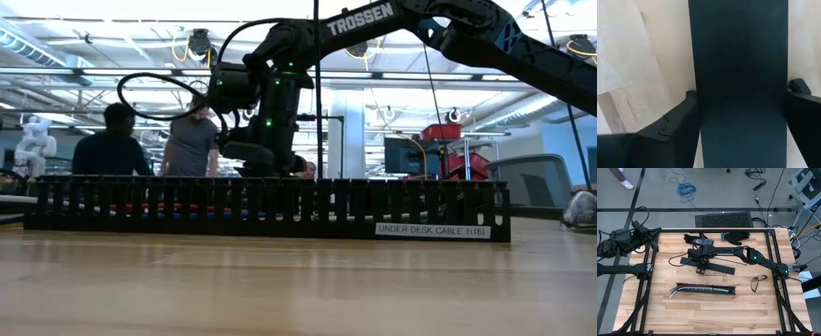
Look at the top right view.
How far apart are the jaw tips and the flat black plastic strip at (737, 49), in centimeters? The gap between the jaw tips and the flat black plastic strip at (737, 49) is about 3.5 centimeters.
